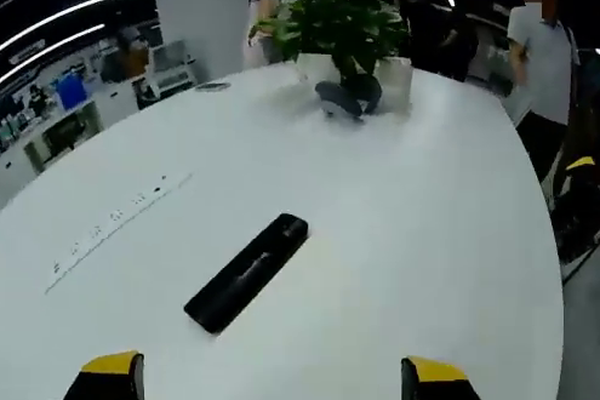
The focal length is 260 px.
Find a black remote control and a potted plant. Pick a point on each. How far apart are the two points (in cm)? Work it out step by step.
Black remote control: at (245, 270), depth ≈ 24.3 cm
Potted plant: at (336, 28), depth ≈ 42.5 cm
Offset across the image ≈ 50.4 cm
Depth offset = 42.5 - 24.3 = 18.2 cm
Straight-line distance = √(offset across the image² + depth offset²) = √(50.4² + 18.2²) = 53.6 cm
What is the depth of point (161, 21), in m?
2.03
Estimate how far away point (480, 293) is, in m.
0.20
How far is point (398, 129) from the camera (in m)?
0.47
